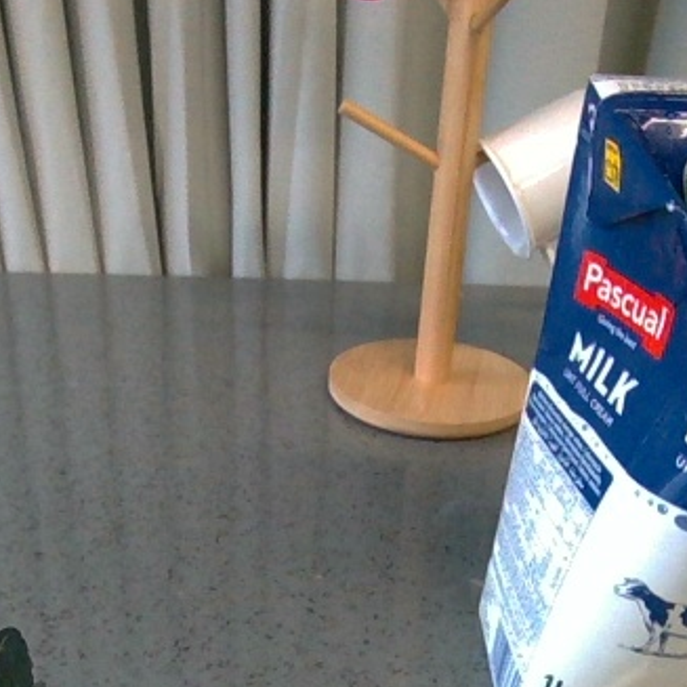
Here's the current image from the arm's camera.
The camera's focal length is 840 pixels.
Operator: In gripper-forward terms, how far away is the wooden mug tree at (x=450, y=219) from the tips? Tell me briefly.
Robot: Around 38.2 cm to go.
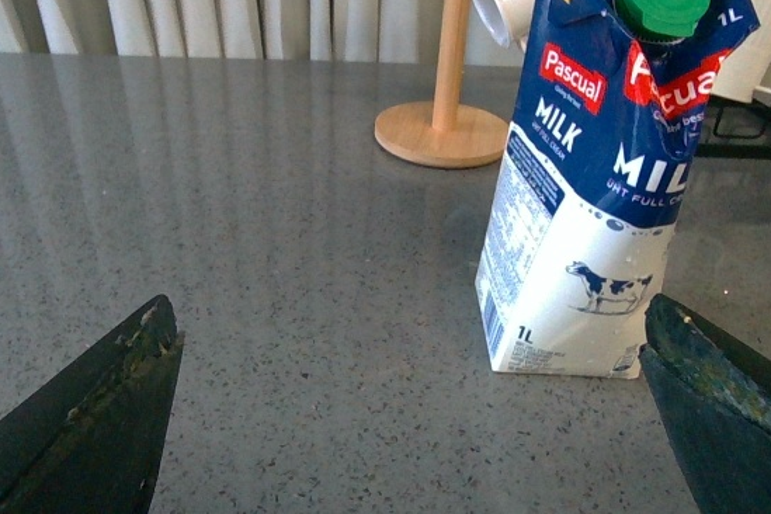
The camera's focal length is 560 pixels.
Operator: In gripper-forward terms, how far away is the milk from the tips? Tell me briefly.
Robot: Around 11.1 cm to go.
